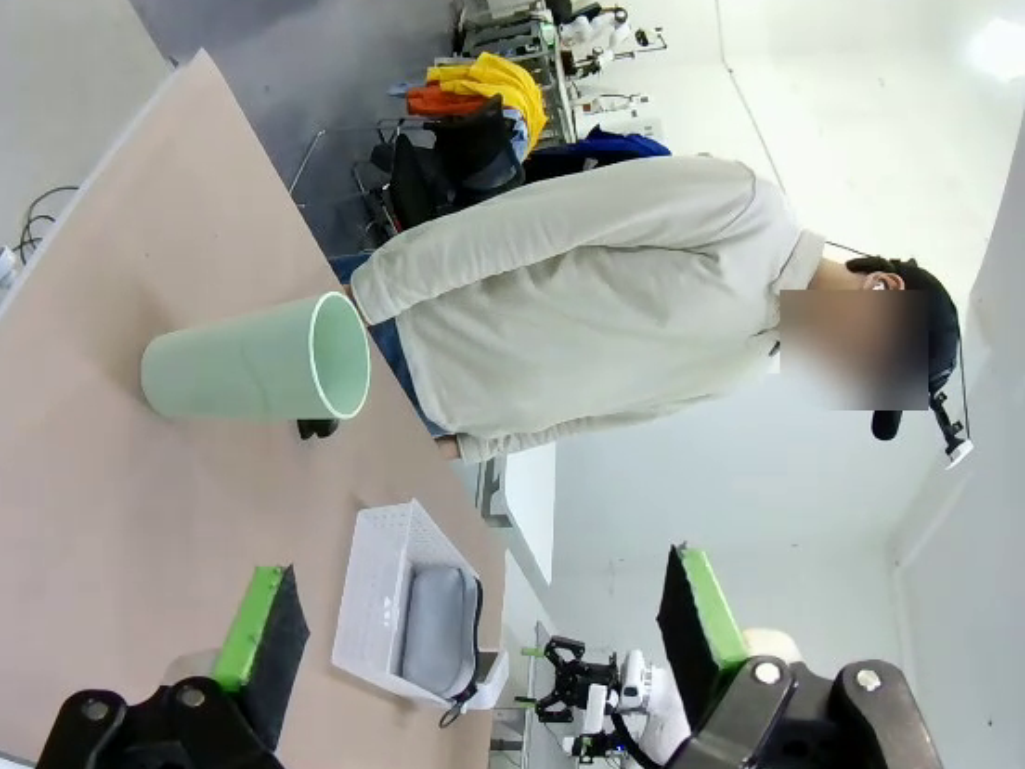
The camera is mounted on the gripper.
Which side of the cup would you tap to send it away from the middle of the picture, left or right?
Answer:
Right
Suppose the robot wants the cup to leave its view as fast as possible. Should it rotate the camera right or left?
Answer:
Right
